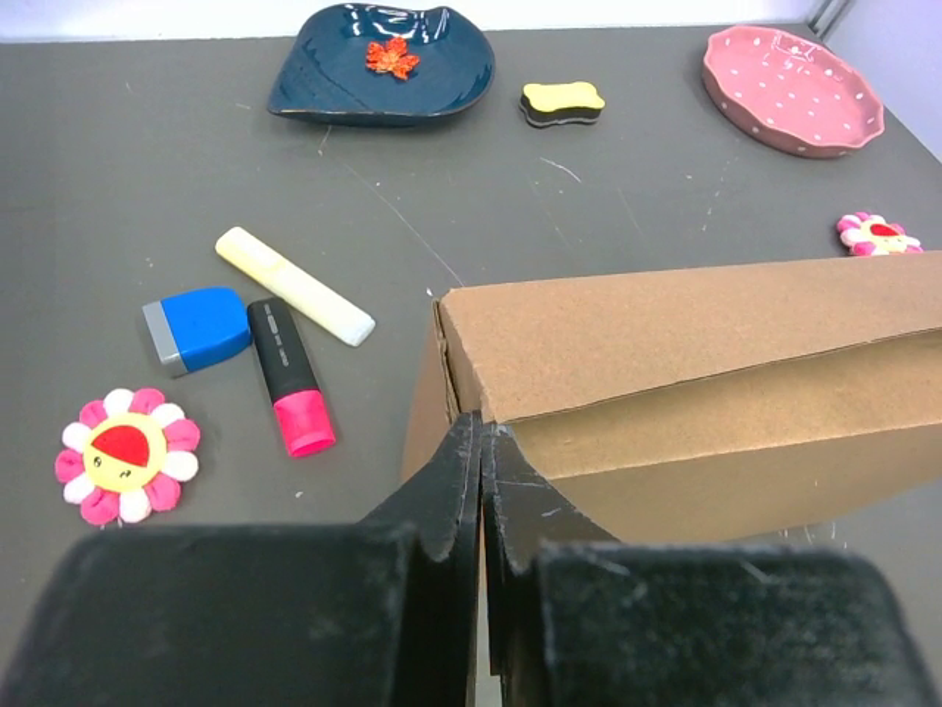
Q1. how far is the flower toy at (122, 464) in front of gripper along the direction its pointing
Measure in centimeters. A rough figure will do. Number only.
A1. 6

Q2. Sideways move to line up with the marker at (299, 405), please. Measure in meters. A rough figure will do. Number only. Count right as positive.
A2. -0.10

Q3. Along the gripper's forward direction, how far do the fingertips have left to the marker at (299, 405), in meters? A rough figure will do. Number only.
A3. 0.10

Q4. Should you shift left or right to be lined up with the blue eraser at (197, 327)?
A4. left

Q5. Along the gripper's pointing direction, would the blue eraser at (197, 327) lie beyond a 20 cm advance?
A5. nope

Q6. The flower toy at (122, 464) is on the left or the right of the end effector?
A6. left

